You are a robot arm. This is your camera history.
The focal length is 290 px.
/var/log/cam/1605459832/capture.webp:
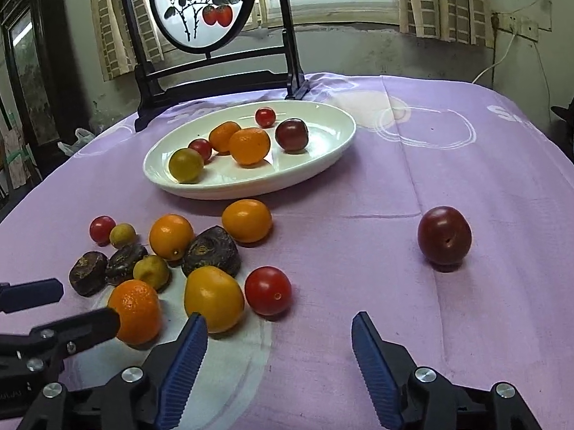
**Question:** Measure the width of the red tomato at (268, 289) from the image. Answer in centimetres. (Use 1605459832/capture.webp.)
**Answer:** around 2.8 centimeters

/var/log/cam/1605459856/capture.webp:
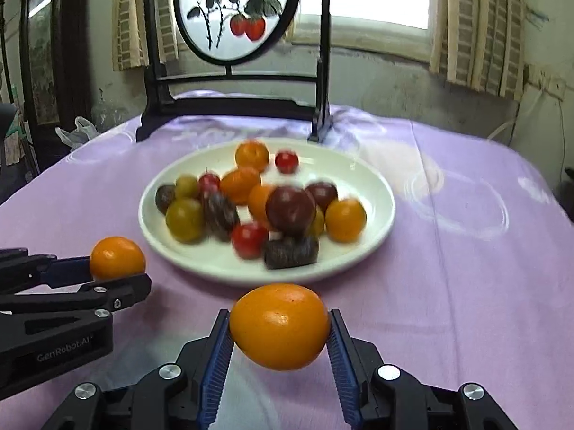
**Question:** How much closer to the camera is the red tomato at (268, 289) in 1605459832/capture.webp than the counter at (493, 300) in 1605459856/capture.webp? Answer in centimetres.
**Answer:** 3.9 centimeters

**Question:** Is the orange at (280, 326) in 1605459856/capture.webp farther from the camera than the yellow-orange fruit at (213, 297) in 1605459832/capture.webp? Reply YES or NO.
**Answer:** NO

